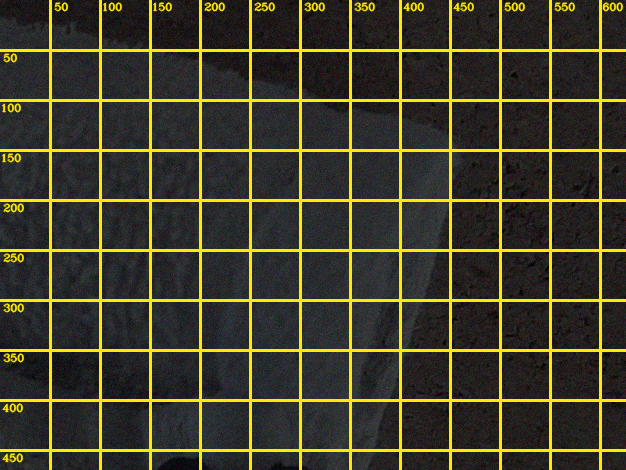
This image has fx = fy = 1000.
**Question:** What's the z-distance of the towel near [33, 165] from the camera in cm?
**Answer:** 10.2 cm.

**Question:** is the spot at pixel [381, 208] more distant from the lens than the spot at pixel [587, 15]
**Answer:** No.

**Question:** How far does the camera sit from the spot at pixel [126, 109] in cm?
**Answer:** 10.6 cm.

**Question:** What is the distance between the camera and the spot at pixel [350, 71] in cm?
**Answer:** 13.4 cm.

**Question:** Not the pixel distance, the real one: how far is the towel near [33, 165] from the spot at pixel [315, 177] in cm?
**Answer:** 3.0 cm.

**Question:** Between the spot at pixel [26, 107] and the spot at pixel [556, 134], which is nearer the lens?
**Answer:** The spot at pixel [26, 107].

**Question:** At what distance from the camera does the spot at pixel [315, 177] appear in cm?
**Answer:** 10.4 cm.

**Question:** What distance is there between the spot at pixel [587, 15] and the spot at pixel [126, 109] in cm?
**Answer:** 6.6 cm.

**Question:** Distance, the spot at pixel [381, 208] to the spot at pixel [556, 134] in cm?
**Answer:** 4.0 cm.

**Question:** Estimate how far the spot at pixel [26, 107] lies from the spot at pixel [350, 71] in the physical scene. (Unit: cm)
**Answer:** 4.8 cm.

